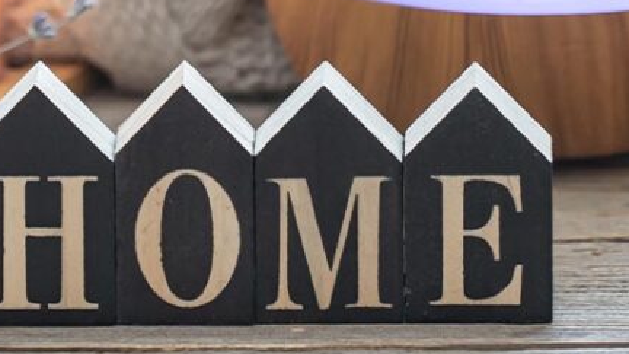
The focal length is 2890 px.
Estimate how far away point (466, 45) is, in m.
0.87
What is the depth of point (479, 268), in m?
0.80
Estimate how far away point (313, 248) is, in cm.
79.3
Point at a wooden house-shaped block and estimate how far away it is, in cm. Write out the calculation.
Pixel: (40, 209)
Edge pixels: (37, 63), (42, 322)
Span in pixels = √((42 - 37)² + (322 - 63)²) = 259 px
Real span ≈ 7.1 cm
Depth = focal length × real span / span in pixels = 2890 × 7.1 / 259 = 79.2 cm
